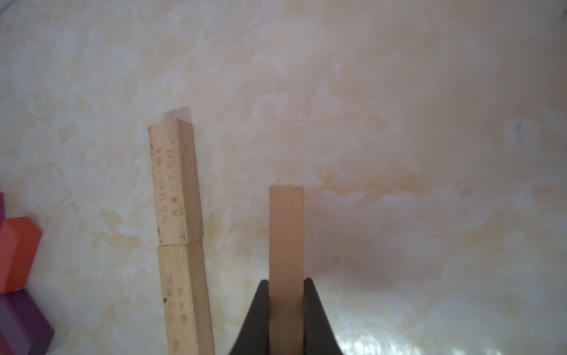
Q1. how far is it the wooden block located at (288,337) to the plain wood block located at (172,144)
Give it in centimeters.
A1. approximately 12.0 centimetres

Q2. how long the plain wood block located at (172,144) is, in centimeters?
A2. approximately 9.0 centimetres

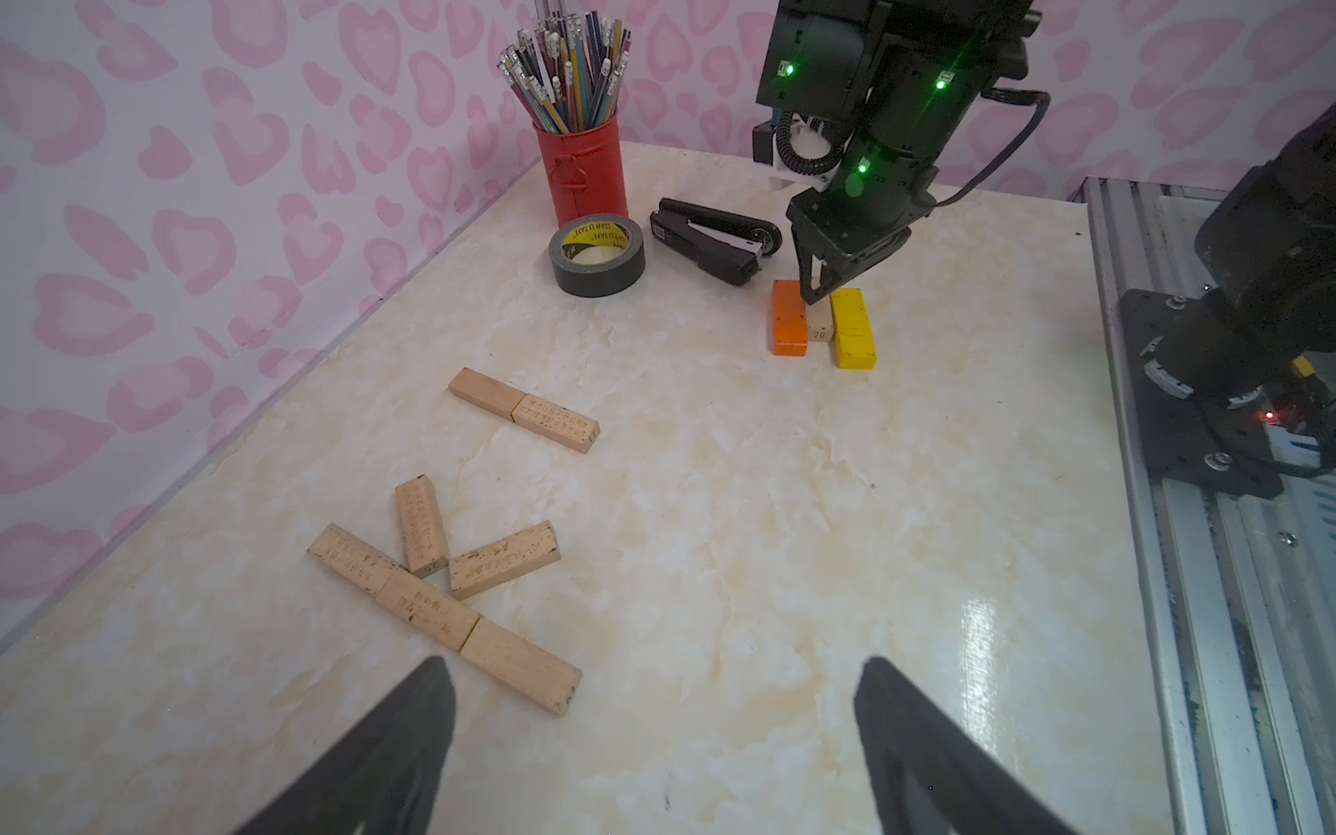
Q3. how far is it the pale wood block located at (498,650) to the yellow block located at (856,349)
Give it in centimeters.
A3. approximately 35.5 centimetres

